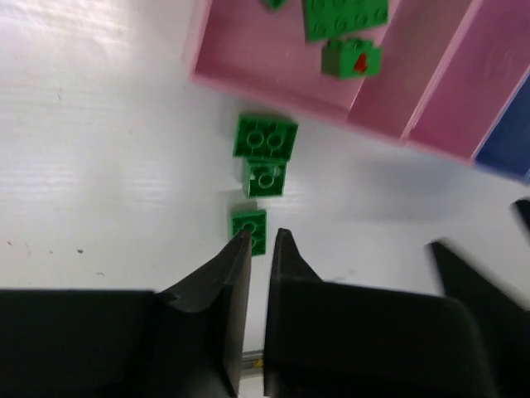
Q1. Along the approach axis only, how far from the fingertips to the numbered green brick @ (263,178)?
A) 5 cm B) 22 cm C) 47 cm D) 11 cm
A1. D)

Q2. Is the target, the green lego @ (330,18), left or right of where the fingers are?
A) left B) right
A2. B)

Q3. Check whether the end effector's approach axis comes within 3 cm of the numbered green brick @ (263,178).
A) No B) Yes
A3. A)

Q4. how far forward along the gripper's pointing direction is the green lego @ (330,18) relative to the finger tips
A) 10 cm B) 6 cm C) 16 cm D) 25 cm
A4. C)

